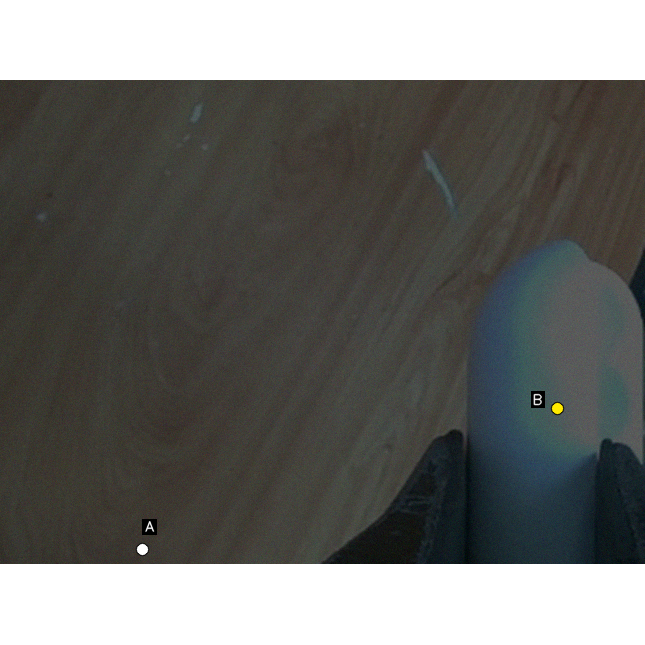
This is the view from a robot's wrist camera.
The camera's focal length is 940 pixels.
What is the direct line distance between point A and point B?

That's roughly 10.2 in.

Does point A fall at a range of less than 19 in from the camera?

yep

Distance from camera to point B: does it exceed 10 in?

nope

